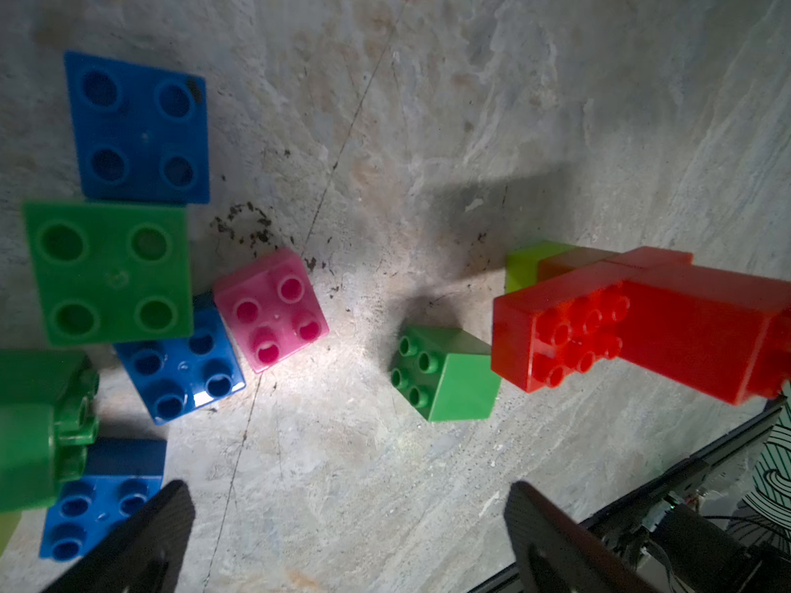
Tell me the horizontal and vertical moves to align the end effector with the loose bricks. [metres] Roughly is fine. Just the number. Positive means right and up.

[-0.06, 0.02]

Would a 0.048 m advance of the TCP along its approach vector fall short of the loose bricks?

no

